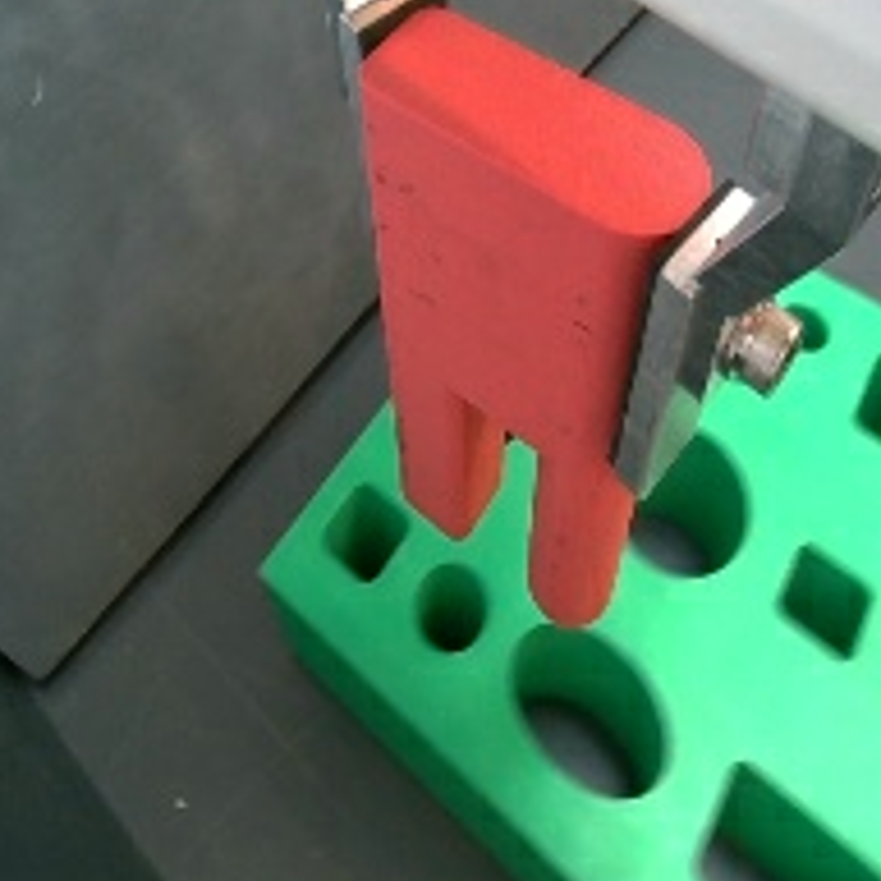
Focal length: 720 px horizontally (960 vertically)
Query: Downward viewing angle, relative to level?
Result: 52°.
